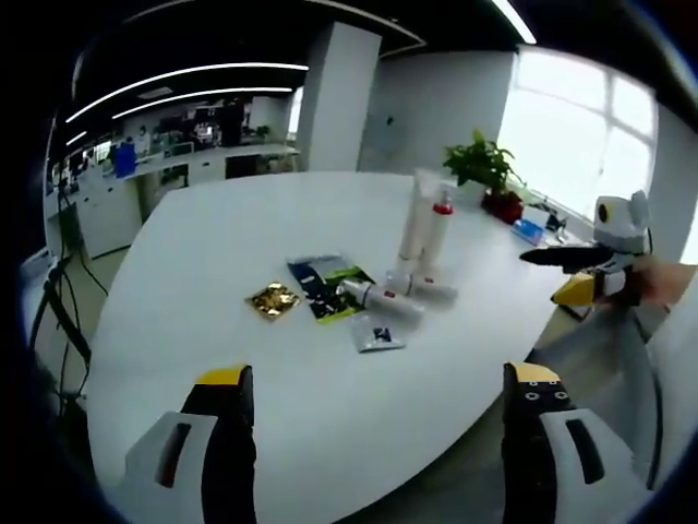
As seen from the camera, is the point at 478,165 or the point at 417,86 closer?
the point at 478,165

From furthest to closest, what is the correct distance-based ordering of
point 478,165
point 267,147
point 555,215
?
point 267,147, point 555,215, point 478,165

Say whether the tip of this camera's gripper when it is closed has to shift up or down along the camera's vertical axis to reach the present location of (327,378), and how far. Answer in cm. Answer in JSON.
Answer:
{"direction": "down", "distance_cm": 6.5}

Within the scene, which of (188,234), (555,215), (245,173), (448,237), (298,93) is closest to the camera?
(188,234)

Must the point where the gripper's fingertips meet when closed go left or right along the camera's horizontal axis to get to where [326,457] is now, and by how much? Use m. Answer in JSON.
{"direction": "left", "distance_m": 0.038}

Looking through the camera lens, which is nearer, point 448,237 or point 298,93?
point 448,237

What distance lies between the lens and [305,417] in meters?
0.181

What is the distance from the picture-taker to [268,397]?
188mm

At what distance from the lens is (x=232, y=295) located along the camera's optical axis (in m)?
0.295

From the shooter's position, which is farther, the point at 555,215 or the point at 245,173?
the point at 245,173

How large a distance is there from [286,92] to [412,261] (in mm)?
5870

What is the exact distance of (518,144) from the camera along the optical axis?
1751mm

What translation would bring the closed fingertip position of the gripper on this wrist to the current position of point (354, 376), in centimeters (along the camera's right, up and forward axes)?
(-1.6, -6.5, 10.8)

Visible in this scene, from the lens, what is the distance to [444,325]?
0.320 metres

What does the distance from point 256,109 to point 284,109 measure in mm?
678

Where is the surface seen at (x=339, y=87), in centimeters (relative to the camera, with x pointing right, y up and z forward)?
(-38.9, 215.0, 209.5)

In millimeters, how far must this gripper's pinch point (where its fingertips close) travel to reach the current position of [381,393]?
124

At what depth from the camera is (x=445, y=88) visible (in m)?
2.094

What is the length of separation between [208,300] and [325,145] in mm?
2742

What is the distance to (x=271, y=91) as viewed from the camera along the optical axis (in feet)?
12.424

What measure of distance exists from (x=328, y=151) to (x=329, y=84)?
2.884 feet

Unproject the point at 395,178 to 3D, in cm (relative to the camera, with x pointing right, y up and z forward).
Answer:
(13.0, 51.4, 123.5)

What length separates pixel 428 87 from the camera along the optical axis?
88.68 inches

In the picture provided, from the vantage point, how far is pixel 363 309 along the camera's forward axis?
12.61 inches

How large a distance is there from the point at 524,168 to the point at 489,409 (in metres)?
2.424

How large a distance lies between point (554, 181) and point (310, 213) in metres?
2.278

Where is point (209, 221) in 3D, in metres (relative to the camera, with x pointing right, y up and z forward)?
(-0.422, 0.126, 0.482)
